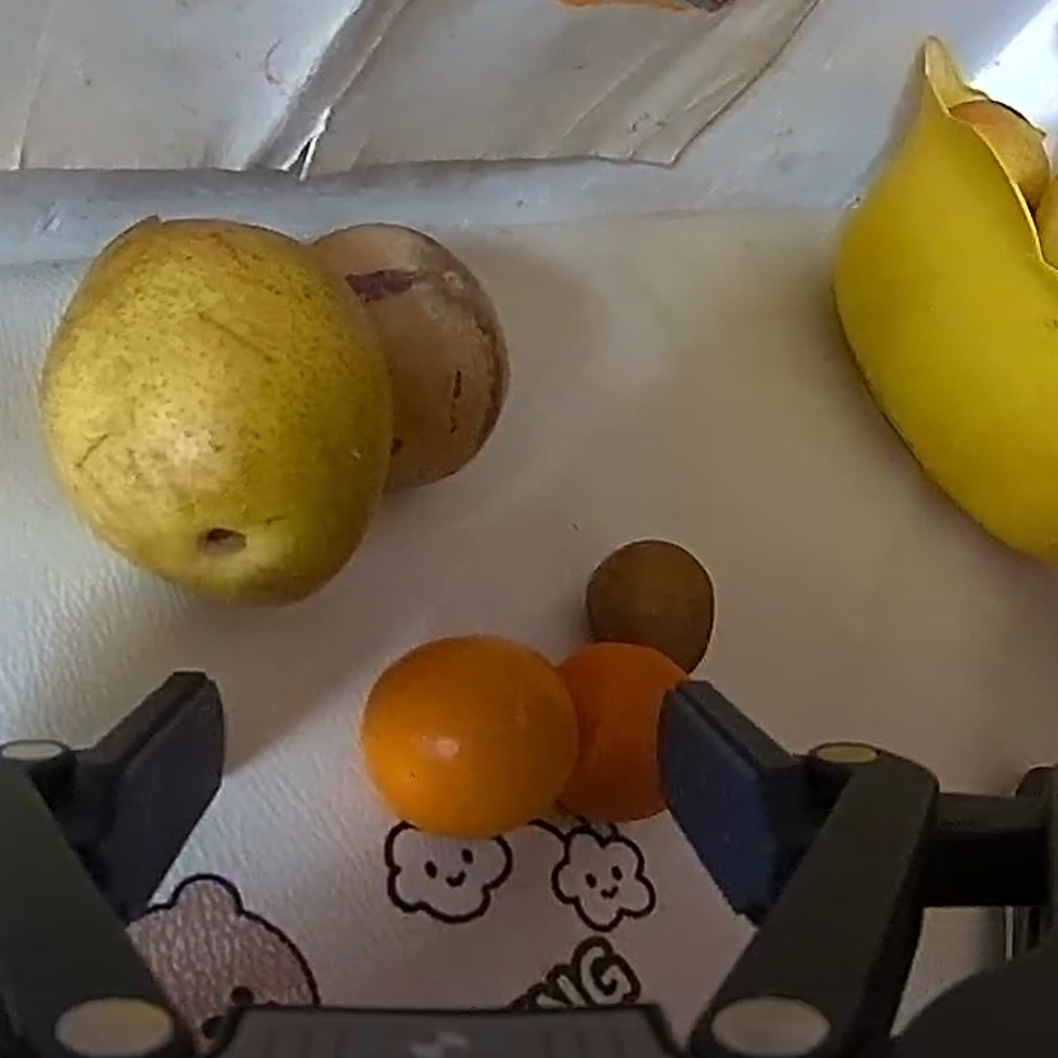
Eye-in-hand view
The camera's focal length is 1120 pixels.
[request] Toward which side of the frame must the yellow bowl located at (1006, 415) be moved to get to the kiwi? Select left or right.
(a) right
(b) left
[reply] b
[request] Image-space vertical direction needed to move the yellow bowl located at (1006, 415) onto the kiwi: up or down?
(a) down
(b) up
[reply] a
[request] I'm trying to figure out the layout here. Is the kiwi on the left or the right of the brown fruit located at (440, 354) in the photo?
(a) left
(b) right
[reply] b
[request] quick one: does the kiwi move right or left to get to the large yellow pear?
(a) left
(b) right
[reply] a
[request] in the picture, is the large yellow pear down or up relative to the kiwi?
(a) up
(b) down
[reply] a
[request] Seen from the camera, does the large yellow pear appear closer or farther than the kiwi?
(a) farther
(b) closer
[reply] b
